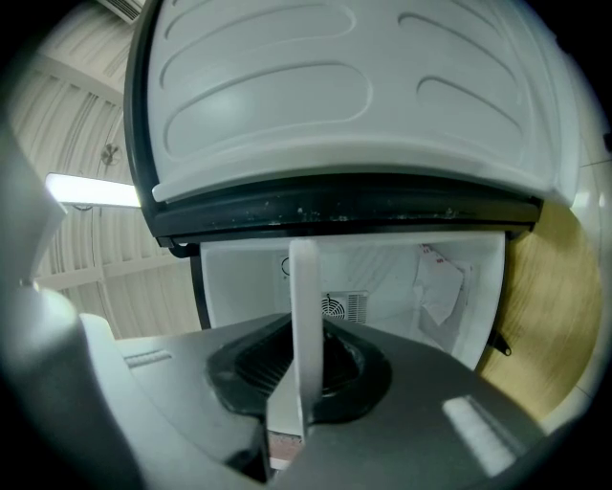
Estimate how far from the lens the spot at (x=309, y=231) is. Approx. 8.1 cm.
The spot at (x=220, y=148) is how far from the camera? Approx. 6.5 cm.
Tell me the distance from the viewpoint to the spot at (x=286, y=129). Approx. 6.1 cm.
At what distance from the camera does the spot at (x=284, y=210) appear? Approx. 7.1 cm.
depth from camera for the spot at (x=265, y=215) Approx. 7.3 cm.
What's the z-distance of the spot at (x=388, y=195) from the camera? Approx. 6.3 cm.
